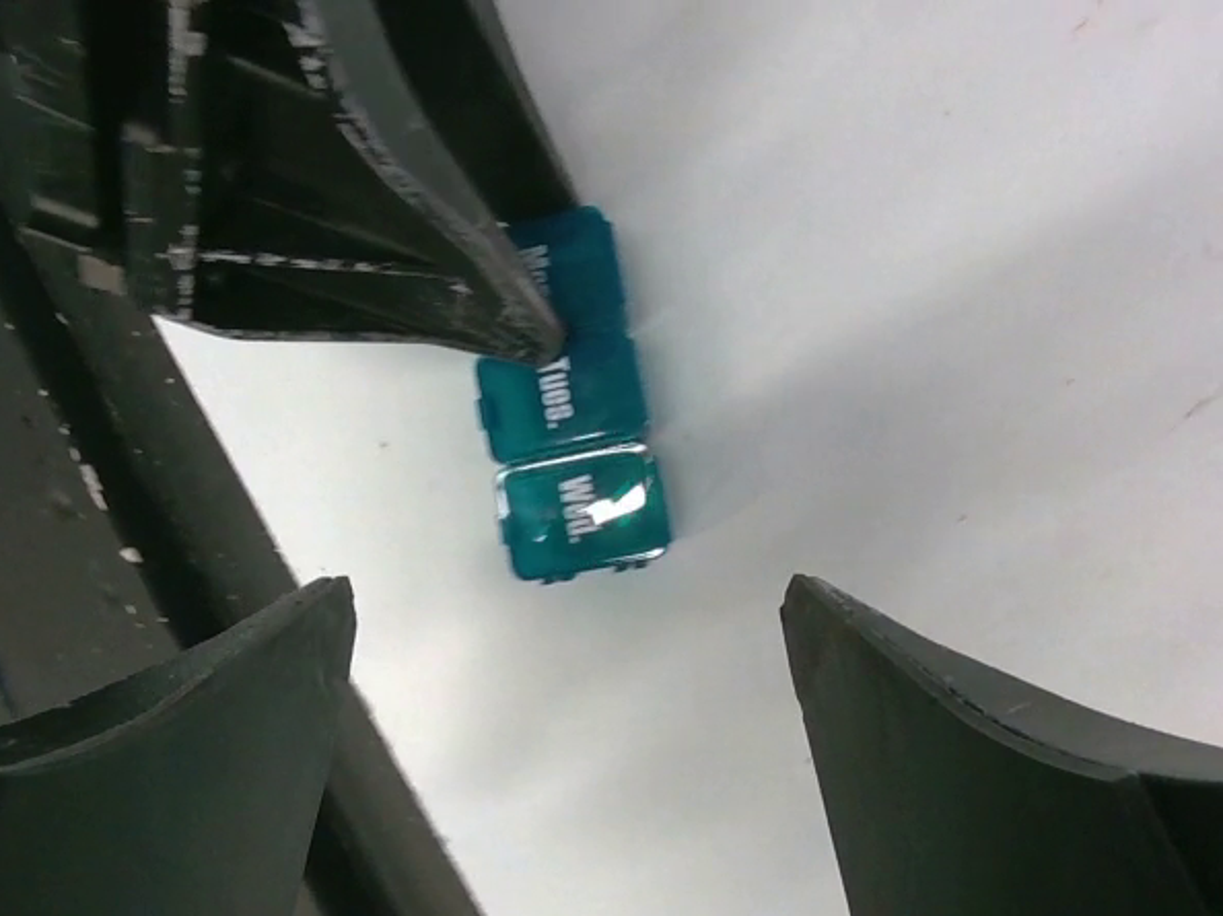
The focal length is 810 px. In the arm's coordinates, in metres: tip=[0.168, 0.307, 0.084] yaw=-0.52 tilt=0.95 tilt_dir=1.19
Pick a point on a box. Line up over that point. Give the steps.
Box: at (575, 505)
Spot straight below the gripper: (615, 576)
Offset right in the image ≈ -0.008 m
Offset up in the image ≈ 0.018 m
Image right, in the arm's axes = (cos(yaw), sin(yaw)) = (cos(-0.52), sin(-0.52)) = (0.868, -0.497)
Image up, in the arm's axes = (-sin(yaw), cos(yaw)) = (0.497, 0.868)
Move = offset right * image right + offset up * image up = -0.008 * (0.868, -0.497) + 0.018 * (0.497, 0.868) = (0.002, 0.020) m
New position = tip + move = (0.168, 0.307) + (0.002, 0.020) = (0.170, 0.327) m
Distance to move = sqrt(0.002^2 + 0.020^2) = 0.02010 m
Lined up before moving (within 0.02 m)? 0.02010 >= 0.02, so no
